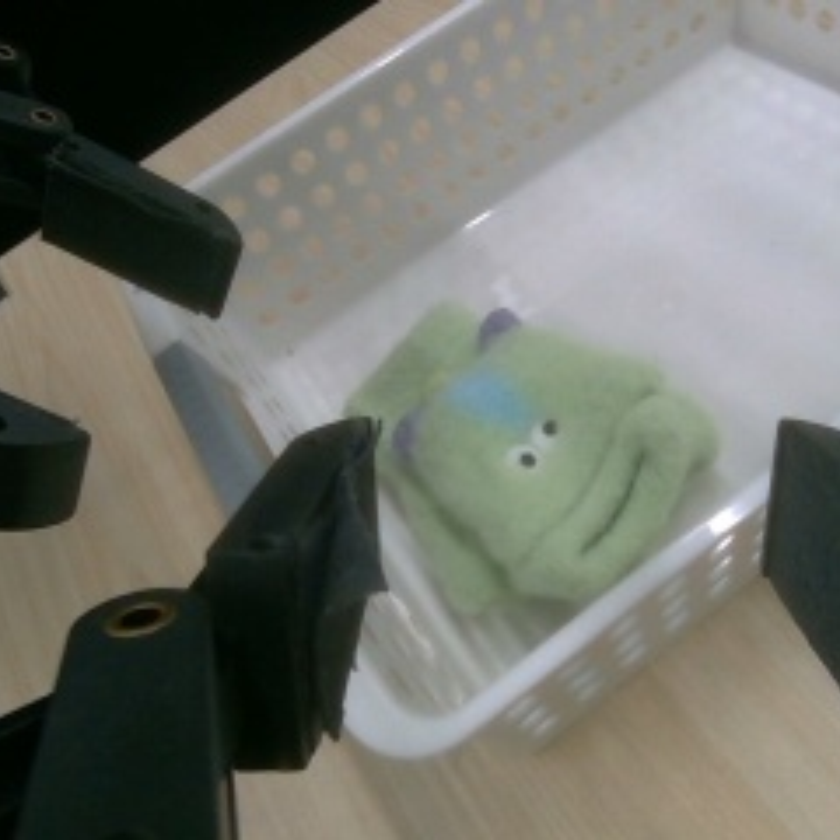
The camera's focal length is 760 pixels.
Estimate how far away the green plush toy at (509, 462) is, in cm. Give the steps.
Actual span ≈ 8.0 cm
Edge pixels: (428, 553), (608, 353)
Apparent span = √((608 − 428)² + (553 − 353)²) = 269 px
Distance = focal length × actual span ÷ apparent span = 760 × 8.0 ÷ 269 = 22.6 cm
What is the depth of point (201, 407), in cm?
20.4
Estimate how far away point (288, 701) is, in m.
0.069
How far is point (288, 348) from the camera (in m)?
0.308
